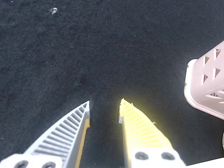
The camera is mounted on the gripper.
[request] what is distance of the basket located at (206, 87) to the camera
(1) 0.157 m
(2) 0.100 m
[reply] (1)
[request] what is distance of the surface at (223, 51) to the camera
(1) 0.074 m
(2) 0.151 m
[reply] (2)
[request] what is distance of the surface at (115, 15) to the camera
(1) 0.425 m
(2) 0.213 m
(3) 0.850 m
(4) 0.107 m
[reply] (2)
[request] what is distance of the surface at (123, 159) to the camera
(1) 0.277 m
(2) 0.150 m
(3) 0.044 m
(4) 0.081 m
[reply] (2)
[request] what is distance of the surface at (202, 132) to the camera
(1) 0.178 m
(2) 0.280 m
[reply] (1)
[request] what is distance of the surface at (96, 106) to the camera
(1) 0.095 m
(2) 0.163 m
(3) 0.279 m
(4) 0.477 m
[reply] (2)
